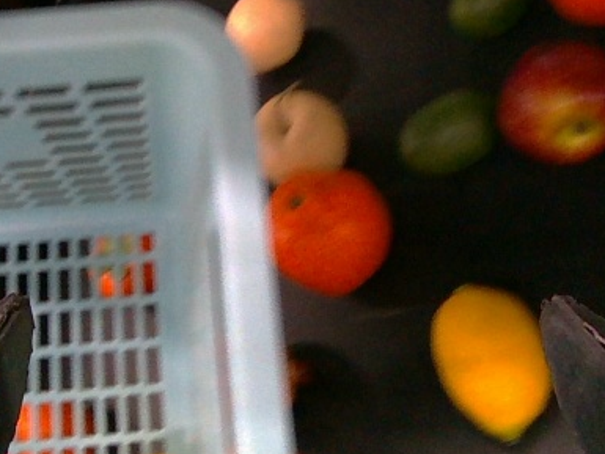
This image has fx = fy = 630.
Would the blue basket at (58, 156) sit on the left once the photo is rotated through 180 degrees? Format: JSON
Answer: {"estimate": "no"}
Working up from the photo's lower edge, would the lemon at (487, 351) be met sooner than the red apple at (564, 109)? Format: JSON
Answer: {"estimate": "yes"}
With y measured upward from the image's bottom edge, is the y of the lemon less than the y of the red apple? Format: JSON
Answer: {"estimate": "yes"}
